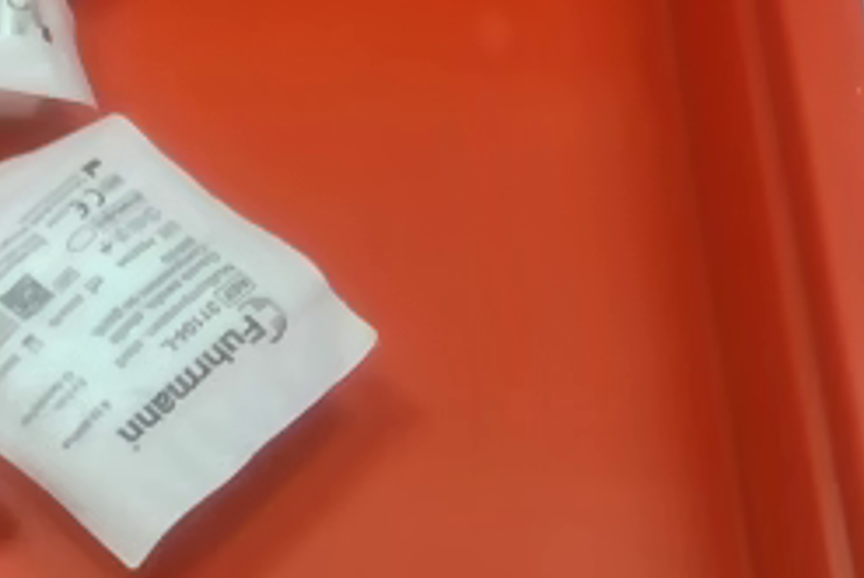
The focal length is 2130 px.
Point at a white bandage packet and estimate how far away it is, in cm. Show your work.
Pixel: (85, 310)
Opposite edges: (1, 451), (216, 202)
Apparent size = √((216 - 1)² + (451 - 202)²) = 329 px
Real size ≈ 6.7 cm
Depth = focal length × real size / apparent size = 2130 × 6.7 / 329 = 43.4 cm
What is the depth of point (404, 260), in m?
0.460
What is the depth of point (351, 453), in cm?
43.8
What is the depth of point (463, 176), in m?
0.471
